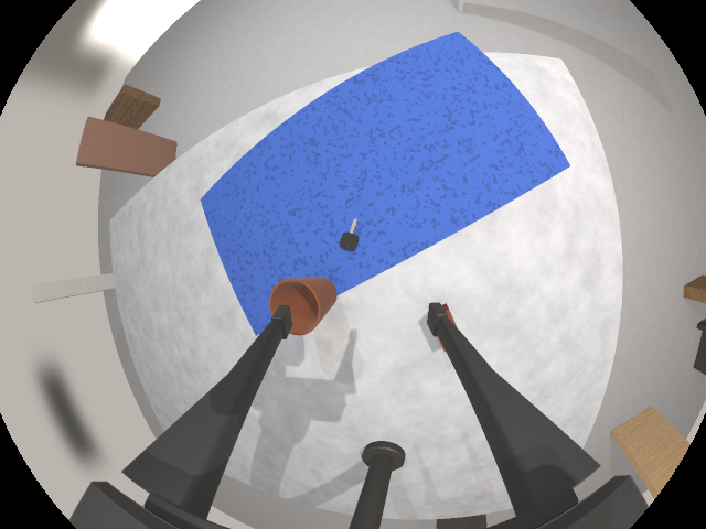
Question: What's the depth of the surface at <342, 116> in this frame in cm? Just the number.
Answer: 35.5

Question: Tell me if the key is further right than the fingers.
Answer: no

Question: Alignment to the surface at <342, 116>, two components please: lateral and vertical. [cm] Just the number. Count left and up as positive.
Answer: [+2.7, +20.6]

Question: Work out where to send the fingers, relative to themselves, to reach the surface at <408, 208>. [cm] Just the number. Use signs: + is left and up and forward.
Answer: [-7.5, +4.6, +22.9]

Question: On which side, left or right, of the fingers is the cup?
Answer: left

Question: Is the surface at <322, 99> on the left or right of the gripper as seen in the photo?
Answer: left

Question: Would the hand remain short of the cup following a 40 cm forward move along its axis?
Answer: no

